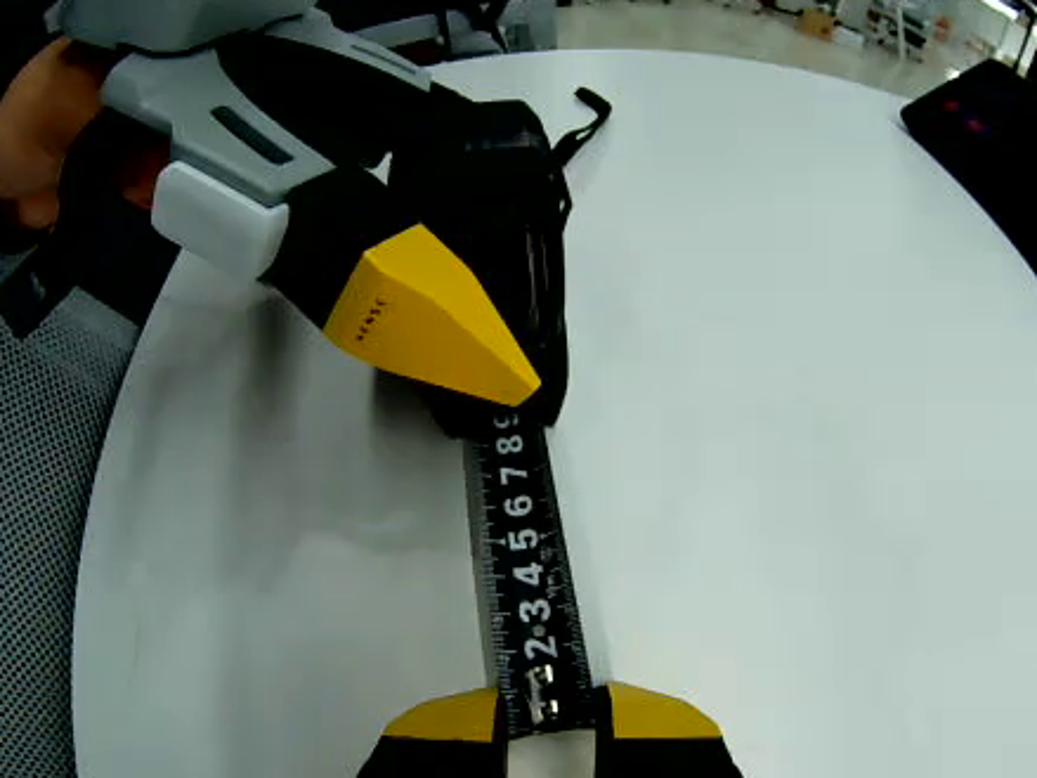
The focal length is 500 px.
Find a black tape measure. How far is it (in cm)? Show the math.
Position in the image: (525, 580)
Edge pixels: (477, 583), (568, 566)
Apparent size = sqrt((568 - 477)^2 + (583 - 566)^2) = 93 px
Real size ≈ 2.3 cm
Distance from the camera = focal length * real size / apparent size = 500 * 2.3 / 93 = 12.4 cm
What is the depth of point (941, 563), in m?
0.135
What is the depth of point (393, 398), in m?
0.173
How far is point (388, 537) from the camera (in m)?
0.148
